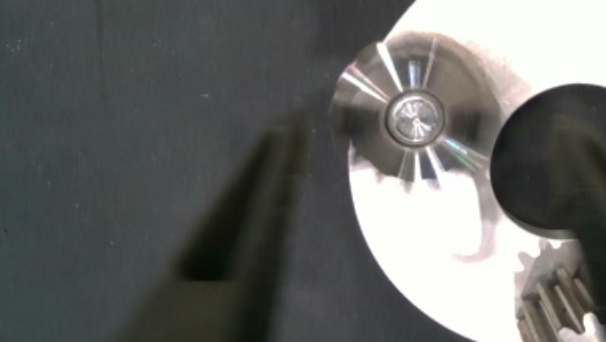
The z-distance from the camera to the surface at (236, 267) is 0.083 m.
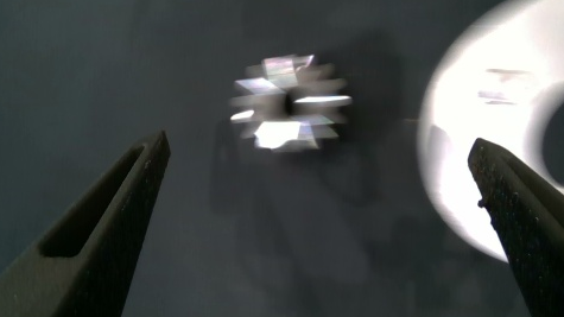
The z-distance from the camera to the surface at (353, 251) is 0.207 m.
